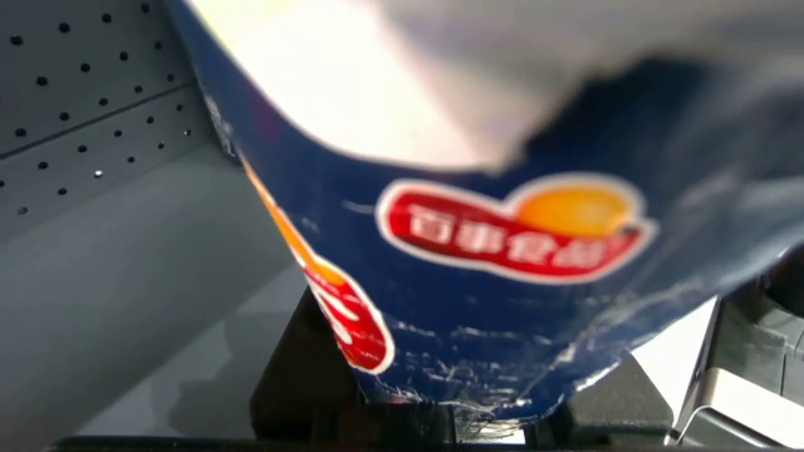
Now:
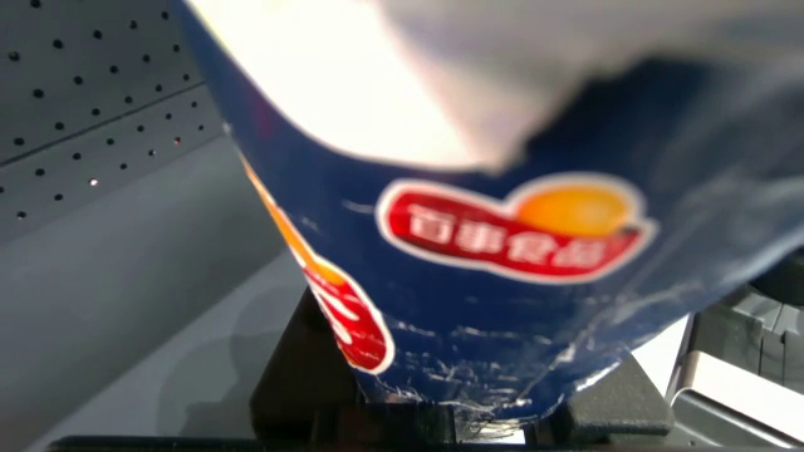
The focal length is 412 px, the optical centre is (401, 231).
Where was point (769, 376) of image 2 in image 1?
[791, 395]
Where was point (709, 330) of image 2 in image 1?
[729, 347]
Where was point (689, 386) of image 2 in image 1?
[708, 404]
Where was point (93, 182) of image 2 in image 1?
[98, 174]
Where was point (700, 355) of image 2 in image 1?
[719, 373]
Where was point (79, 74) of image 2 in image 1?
[87, 62]
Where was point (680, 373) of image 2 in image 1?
[698, 390]
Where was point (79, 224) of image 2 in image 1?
[84, 221]
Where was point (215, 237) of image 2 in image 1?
[227, 240]
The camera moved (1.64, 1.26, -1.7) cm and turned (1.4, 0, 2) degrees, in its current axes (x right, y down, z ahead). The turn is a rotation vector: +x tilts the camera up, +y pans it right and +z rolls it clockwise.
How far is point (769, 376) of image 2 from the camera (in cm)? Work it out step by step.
Same point in image 1: (791, 395)
Lens distortion: small
With the camera's turn undone = (791, 395) rotated by (-1.4, 0, -2) degrees = (801, 393)
Parallax in x = 801 - 769 = 32 px
Pixels from centre = 801 - 401 = 400 px
Depth = (focal length * move right - pixels from centre * move ahead) / parallax = (412 * 1.64 - 400 * (-1.7)) / 32 = (675.68 - (-680)) / 32 = 1355.68 / 32 = 42.4 cm
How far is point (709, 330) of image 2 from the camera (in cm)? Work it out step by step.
Same point in image 1: (729, 347)
Lens distortion: small
With the camera's turn undone = (729, 347) rotated by (-1.4, 0, -2) degrees = (735, 346)
Parallax in x = 735 - 709 = 26 px
Pixels from centre = 735 - 401 = 334 px
Depth = (focal length * move right - pixels from centre * move ahead) / parallax = (412 * 1.64 - 334 * (-1.7)) / 26 = (675.68 - (-567.8)) / 26 = 1243.48 / 26 = 47.8 cm
